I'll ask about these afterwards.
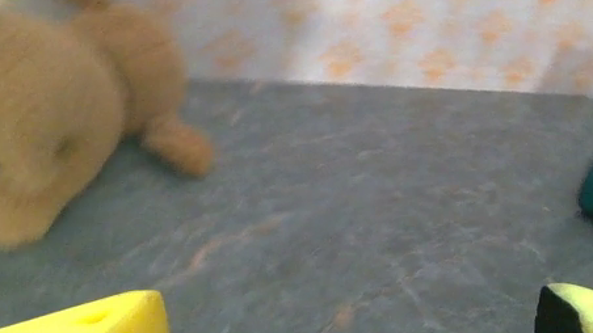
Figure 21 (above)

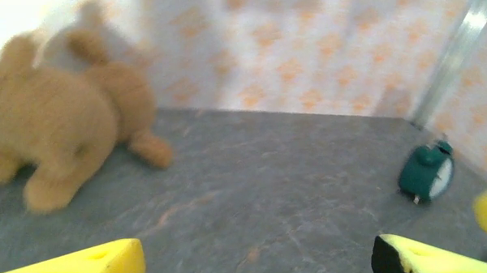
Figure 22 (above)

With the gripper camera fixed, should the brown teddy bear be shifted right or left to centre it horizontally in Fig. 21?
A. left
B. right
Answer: B. right
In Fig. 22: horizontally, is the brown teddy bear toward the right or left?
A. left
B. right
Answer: A. left
